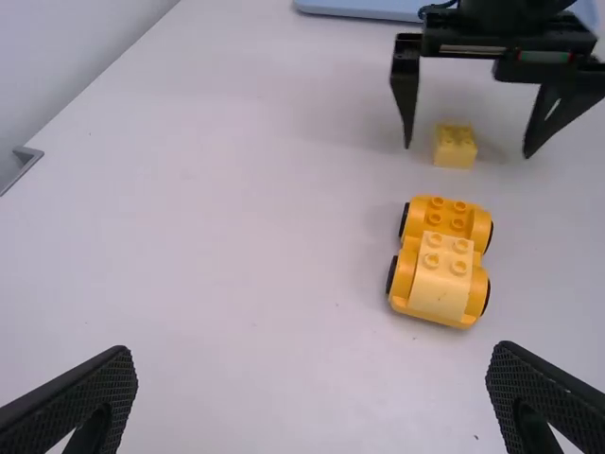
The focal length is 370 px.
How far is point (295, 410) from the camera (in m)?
0.22
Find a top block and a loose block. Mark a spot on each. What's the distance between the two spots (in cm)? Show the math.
Top block: at (441, 285), depth ≈ 21.6 cm
Loose block: at (454, 148), depth ≈ 30.9 cm
Gap across the image ≈ 11.0 cm
Depth gap = 30.9 - 21.6 = 9.3 cm
Total distance = √(gap across the image² + depth gap²) = √(11.0² + 9.3²) = 14.4 cm
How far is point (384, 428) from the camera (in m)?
0.21
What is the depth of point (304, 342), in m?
0.24
